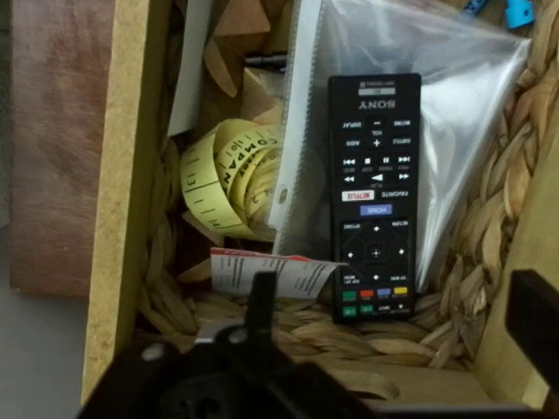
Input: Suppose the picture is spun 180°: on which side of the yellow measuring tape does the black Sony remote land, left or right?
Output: left
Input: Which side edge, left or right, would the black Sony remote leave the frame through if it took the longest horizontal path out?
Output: left
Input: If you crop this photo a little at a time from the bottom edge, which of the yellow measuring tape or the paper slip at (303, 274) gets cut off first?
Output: the paper slip
